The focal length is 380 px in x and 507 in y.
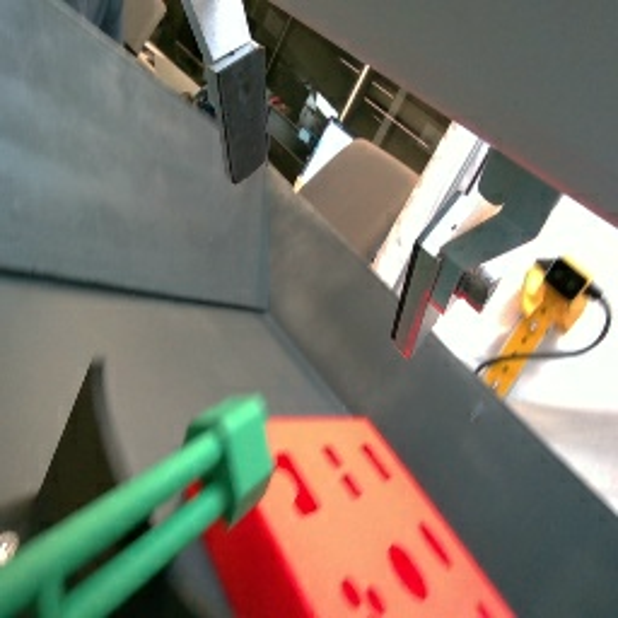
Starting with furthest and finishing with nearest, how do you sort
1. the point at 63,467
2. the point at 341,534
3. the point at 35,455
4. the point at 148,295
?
the point at 148,295
the point at 341,534
the point at 35,455
the point at 63,467

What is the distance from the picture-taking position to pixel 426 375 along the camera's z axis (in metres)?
0.531

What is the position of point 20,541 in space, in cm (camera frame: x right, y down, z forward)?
(-13.3, 8.3, 17.7)

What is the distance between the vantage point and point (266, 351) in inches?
20.63

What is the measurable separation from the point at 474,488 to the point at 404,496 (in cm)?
18.2

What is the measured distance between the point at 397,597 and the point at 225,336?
300mm

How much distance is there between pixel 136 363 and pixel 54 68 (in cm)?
22.4

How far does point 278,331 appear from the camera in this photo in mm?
601

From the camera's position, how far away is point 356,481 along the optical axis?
0.321m

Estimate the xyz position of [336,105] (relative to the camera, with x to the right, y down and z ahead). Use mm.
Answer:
(401, -1772, 4348)

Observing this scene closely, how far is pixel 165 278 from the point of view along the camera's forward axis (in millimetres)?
440

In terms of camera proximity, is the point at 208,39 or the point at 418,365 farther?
the point at 418,365

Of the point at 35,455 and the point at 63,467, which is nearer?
the point at 63,467

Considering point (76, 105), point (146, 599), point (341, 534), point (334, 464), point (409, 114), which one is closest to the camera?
point (146, 599)

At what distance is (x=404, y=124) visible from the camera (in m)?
4.273

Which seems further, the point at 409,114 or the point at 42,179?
the point at 409,114

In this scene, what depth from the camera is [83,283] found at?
35.7 centimetres

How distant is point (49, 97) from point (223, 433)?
1.062 ft

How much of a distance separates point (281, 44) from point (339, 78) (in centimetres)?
85.5

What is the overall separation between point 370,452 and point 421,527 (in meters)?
0.071

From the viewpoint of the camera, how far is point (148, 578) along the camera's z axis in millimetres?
144

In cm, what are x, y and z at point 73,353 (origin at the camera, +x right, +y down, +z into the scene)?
(-17.8, 2.6, 29.1)

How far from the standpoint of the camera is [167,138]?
0.470 metres
